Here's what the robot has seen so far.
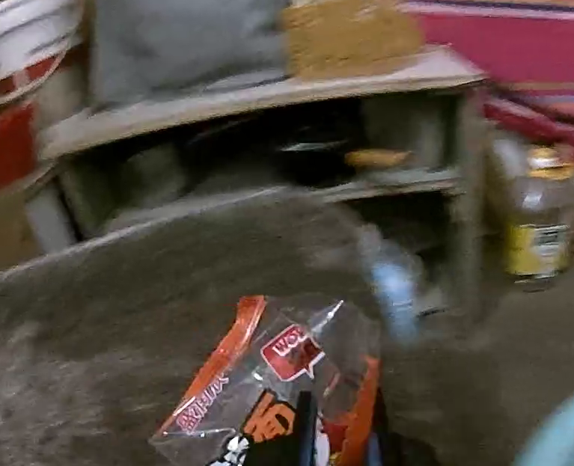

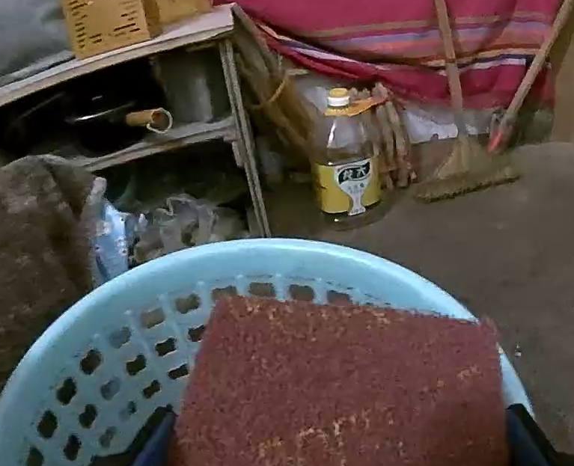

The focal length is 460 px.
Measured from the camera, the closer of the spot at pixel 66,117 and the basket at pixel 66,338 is the basket at pixel 66,338.
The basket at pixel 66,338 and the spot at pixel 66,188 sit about 30 cm from each other.
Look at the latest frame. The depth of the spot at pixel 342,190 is 107 cm.
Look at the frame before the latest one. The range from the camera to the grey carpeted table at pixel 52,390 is 29 cm.
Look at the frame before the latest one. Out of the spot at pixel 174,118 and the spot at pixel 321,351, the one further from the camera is the spot at pixel 174,118.
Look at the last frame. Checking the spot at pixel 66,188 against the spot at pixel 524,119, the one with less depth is the spot at pixel 66,188.
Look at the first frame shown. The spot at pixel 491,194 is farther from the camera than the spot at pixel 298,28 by 34 cm.
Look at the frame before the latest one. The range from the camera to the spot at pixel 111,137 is 75 cm.
